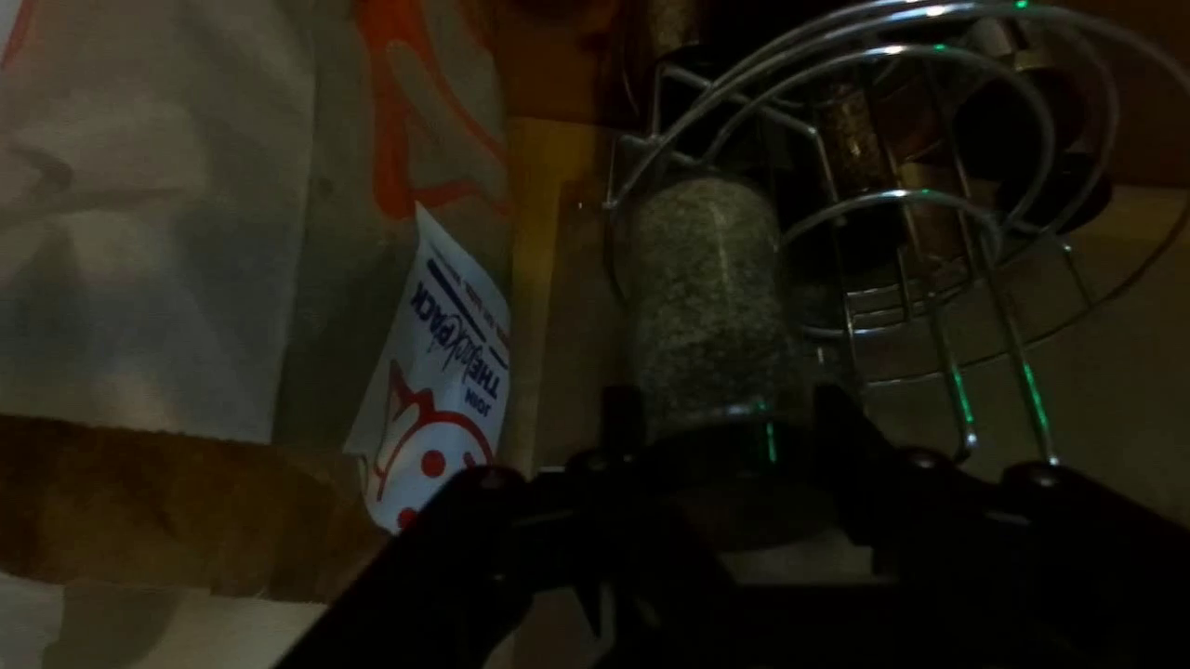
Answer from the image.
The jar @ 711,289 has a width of 3.8 centimeters.
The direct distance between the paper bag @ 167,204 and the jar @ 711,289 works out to 11.5 centimeters.
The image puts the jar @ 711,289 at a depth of 16.2 centimeters.
